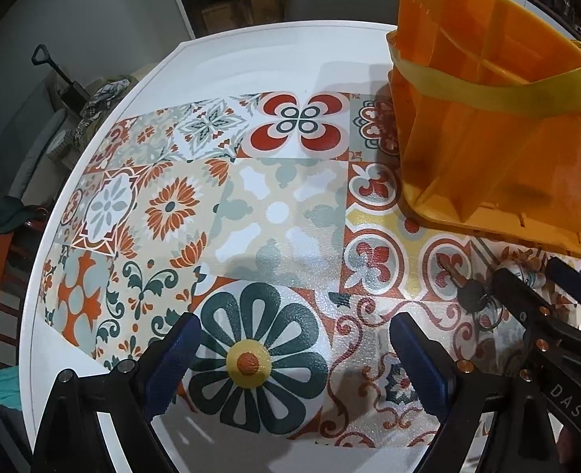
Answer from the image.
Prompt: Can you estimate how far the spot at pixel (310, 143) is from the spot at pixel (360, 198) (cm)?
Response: 6.6cm

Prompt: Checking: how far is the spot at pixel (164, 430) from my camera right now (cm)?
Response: 11.4cm

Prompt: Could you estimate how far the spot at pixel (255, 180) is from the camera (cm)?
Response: 18.5cm

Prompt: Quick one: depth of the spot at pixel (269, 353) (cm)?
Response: 13.2cm

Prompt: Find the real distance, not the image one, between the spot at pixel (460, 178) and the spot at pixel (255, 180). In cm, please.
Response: 14.2cm

